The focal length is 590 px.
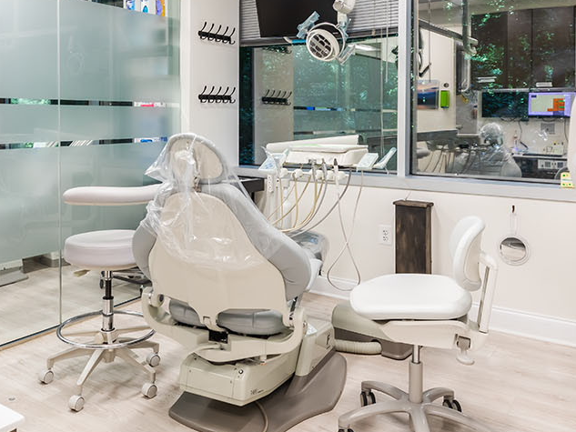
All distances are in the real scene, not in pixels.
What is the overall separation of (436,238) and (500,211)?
1.31 feet

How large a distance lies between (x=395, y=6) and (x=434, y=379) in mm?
2233

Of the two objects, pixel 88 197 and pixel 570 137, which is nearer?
pixel 570 137

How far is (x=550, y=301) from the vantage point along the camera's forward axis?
11.3 feet

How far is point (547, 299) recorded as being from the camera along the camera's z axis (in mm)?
3443

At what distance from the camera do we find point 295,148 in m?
2.96

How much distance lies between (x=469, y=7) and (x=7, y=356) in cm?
324

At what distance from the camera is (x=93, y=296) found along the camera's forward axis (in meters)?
3.52

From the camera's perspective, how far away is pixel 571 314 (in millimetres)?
3392

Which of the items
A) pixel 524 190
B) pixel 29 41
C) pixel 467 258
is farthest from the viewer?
pixel 524 190

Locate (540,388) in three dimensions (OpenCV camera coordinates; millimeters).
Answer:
(1085, 742, 2865)

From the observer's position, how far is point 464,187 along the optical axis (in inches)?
141

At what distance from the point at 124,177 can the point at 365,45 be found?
1.79 meters

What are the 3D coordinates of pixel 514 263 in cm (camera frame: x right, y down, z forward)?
(123, 24, 350)

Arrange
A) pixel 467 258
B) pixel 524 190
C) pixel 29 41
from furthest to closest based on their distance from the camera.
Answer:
pixel 524 190 → pixel 29 41 → pixel 467 258

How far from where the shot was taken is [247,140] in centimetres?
452

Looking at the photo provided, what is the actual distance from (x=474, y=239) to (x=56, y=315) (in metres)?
2.29

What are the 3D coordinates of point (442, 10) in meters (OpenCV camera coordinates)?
(0.93, -1.27, 3.66)

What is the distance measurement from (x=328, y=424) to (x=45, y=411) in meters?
1.14

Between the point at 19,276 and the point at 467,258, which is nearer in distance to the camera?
the point at 467,258

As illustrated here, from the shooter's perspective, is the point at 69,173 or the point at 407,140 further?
the point at 407,140

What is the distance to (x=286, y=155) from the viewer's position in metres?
2.96

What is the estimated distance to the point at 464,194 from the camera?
358 centimetres
